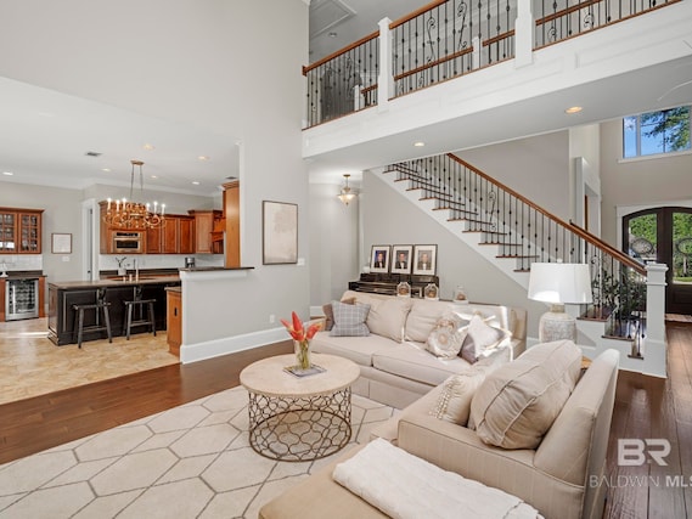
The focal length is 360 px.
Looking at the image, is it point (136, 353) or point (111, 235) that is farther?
point (111, 235)

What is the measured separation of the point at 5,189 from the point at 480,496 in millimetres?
9708

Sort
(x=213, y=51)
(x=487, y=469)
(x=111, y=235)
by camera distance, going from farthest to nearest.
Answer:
(x=111, y=235)
(x=213, y=51)
(x=487, y=469)

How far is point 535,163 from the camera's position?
6207 millimetres

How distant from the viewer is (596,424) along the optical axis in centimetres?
124

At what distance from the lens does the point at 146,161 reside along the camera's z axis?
626 centimetres

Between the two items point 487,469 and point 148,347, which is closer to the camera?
point 487,469

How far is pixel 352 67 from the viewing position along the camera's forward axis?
8.14 meters

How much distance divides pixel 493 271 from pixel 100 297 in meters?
6.04

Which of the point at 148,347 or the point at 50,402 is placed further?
the point at 148,347

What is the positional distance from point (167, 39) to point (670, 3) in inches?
191

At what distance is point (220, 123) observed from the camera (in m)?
4.74

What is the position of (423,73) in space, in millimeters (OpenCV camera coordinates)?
(1601, -3818, 7438)

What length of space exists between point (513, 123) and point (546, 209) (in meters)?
2.47

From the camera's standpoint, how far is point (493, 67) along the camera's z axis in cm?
376

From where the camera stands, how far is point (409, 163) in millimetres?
7329

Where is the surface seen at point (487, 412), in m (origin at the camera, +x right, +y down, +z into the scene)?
(0.54, 0.59, 1.39)

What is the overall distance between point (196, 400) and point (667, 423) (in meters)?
3.95

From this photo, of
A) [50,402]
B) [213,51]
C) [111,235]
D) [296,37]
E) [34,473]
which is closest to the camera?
[34,473]

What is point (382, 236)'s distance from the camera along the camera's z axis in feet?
23.9

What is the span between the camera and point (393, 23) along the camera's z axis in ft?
15.4

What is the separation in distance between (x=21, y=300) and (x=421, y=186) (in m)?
8.20

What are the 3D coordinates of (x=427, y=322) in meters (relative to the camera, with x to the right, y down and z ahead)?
(0.80, 0.62, 3.55)
